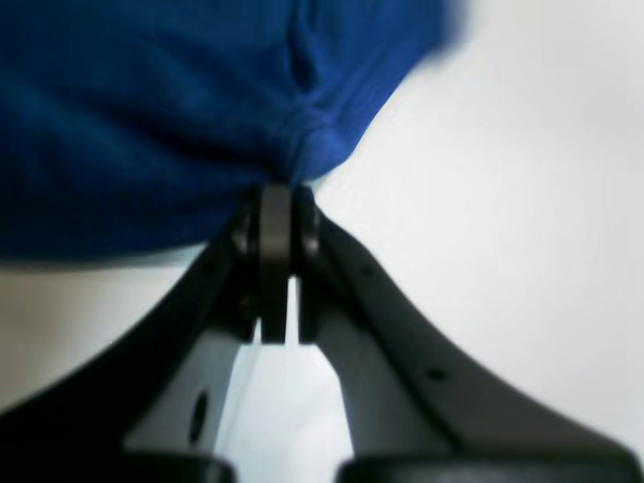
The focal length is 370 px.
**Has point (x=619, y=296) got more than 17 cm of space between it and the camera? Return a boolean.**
True

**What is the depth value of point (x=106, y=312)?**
18.4 cm.

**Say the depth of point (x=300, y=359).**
20.7 cm.

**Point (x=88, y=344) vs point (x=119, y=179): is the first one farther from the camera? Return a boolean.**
True

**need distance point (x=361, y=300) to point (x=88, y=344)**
17.7 cm.

